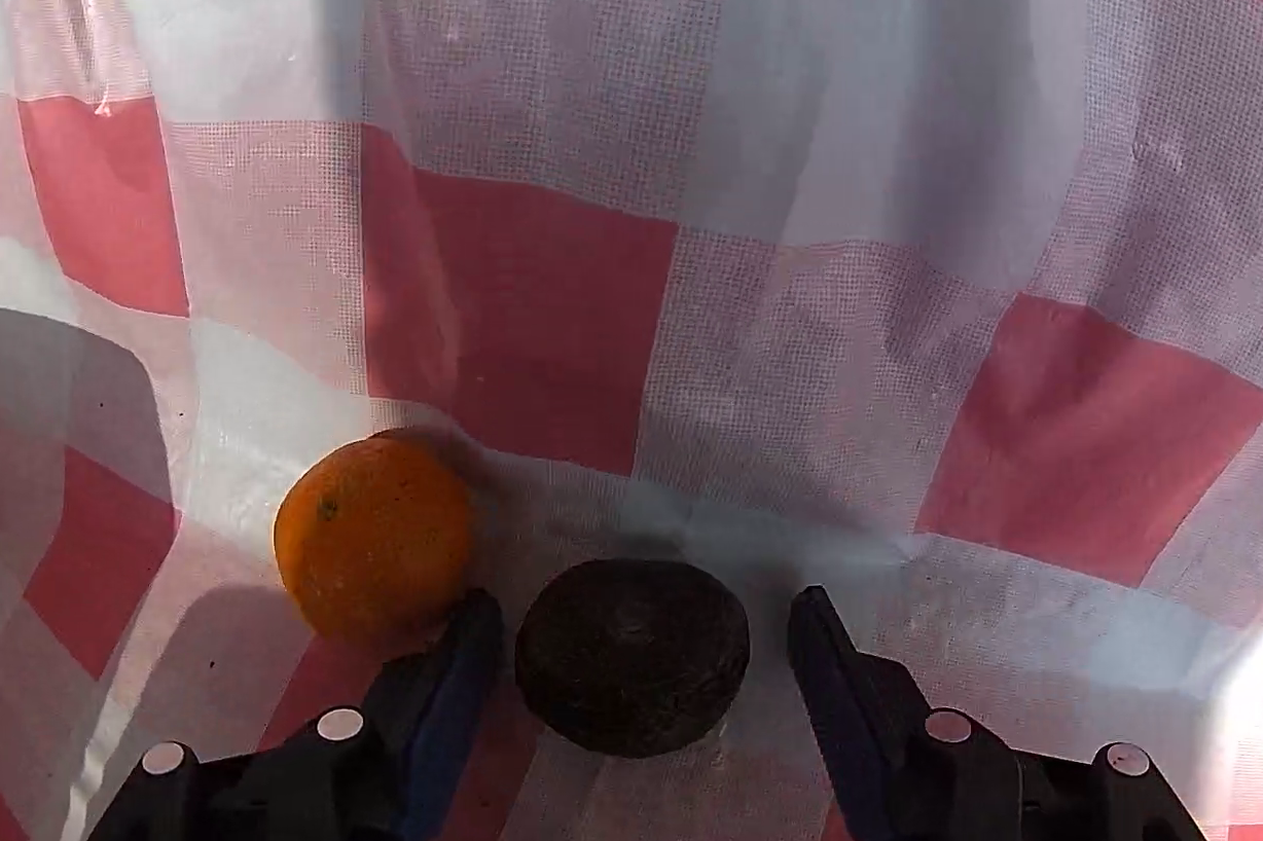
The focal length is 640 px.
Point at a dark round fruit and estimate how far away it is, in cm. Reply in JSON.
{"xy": [634, 656], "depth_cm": 9.8}
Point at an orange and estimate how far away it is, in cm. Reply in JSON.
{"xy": [377, 537], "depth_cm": 10.2}
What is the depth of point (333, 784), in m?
0.062
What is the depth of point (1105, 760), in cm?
6.2
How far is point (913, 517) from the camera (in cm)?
11.4
